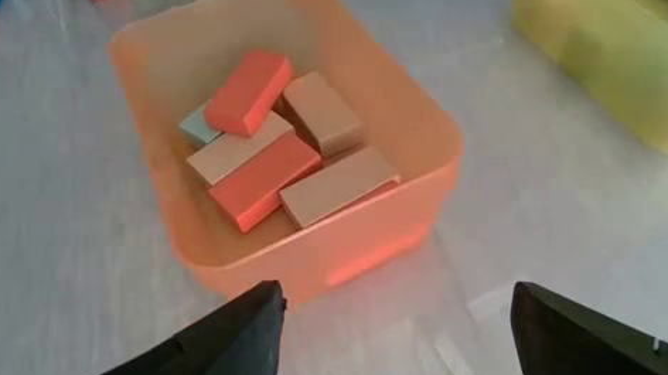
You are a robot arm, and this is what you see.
Input: Quick check: width of the red block at (x=241, y=104)? Report lengths in centimeters. A rough figure will do.
Output: 3 cm
Input: Guess how far the red block at (x=241, y=104) is from the lens. Report lengths in centimeters. A rough figure will do.
Output: 27 cm
Input: Find the distance between the orange plastic tray and the camera. Report lengths in centimeters. A rough figure will do.
Output: 28 cm
